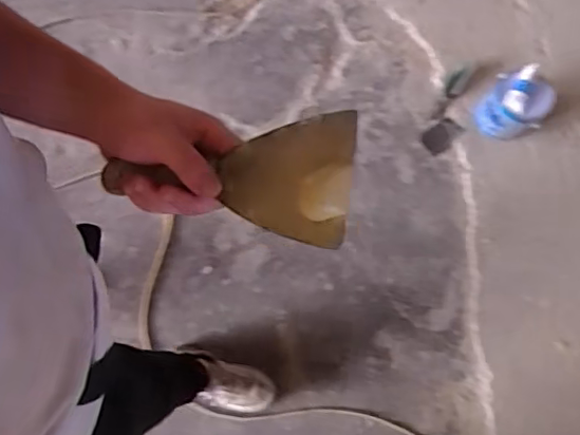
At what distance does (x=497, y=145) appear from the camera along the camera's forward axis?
1.816m

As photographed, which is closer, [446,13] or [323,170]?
[323,170]

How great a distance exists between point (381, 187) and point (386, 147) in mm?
131

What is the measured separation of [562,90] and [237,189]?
173.7 cm

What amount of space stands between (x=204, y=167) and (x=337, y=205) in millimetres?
99

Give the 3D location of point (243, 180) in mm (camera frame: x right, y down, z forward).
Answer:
(-33, -26, 426)

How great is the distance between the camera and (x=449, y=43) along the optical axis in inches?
79.72

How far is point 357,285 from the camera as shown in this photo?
167.2 cm

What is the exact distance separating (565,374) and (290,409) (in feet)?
2.550

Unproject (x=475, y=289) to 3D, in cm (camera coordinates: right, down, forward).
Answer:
(52.7, 20.5, 172.3)

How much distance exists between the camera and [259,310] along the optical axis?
1643 mm

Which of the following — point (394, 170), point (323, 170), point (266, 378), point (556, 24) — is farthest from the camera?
point (556, 24)

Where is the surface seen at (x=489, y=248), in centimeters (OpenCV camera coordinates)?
(57.5, 9.0, 174.9)

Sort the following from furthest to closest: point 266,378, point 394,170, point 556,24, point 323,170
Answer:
point 556,24 > point 394,170 > point 266,378 > point 323,170

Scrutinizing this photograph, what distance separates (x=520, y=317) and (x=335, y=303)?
525mm

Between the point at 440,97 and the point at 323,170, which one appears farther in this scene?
the point at 440,97

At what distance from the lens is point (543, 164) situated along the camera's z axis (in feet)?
5.930

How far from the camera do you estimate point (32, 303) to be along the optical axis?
443mm

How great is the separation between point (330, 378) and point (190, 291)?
0.434 meters

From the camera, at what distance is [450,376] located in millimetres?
1659

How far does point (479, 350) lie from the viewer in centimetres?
168.7

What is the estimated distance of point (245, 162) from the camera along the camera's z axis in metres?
0.432

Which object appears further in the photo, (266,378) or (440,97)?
(440,97)
